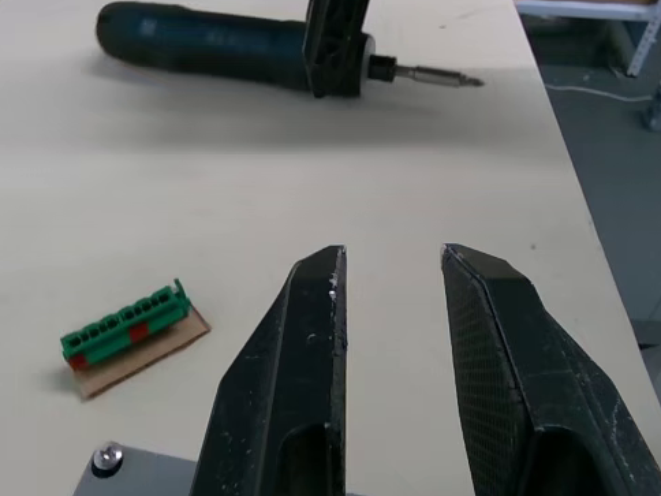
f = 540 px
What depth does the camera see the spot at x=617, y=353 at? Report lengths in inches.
8.7
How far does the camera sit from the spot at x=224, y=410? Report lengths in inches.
2.5
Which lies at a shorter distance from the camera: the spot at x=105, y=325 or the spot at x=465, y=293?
spot at x=465, y=293
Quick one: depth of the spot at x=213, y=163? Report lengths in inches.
11.5
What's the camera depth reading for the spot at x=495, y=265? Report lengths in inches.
3.3
